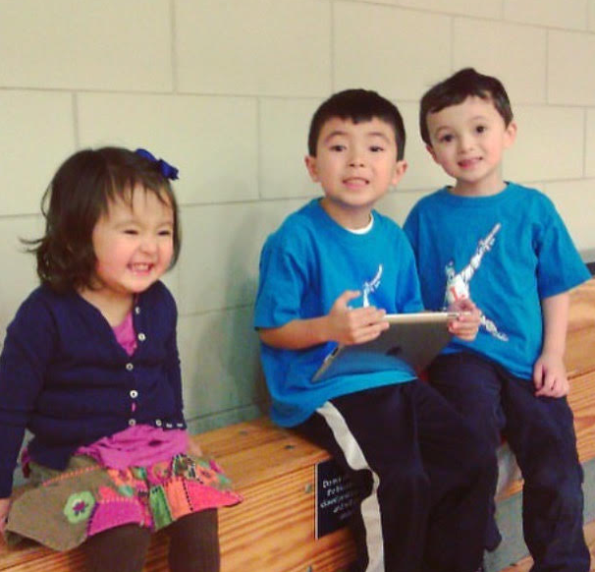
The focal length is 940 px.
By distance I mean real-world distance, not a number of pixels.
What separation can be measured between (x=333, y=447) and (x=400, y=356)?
0.69 ft

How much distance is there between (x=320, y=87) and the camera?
79.5 inches

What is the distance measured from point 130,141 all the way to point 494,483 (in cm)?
88

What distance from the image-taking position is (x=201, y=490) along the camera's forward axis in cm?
135

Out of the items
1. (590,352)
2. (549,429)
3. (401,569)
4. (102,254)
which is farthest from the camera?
(590,352)

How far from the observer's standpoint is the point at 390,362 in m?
1.70

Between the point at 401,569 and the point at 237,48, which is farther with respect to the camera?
the point at 237,48

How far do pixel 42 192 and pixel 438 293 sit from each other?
835 millimetres

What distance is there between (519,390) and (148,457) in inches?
32.6

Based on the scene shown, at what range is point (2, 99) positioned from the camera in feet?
4.88

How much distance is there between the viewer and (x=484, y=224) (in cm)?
195

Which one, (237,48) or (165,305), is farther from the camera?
(237,48)

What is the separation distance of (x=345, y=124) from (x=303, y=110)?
0.30 metres

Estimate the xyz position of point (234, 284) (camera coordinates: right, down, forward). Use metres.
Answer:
(-0.13, 0.00, 1.90)

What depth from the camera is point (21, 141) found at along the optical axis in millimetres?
1518

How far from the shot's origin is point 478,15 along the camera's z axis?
2406mm

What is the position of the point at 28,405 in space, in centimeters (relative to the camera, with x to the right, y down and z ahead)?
(-37, 16, 127)

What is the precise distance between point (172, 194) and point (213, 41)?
54 cm

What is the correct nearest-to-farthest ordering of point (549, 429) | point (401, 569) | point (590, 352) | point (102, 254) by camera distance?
point (102, 254) < point (401, 569) < point (549, 429) < point (590, 352)

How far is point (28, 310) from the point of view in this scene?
1285mm

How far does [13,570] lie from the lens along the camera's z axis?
1.20m

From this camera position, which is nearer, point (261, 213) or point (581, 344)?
point (261, 213)

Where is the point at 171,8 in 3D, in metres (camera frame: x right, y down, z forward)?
(-0.23, -0.50, 1.72)
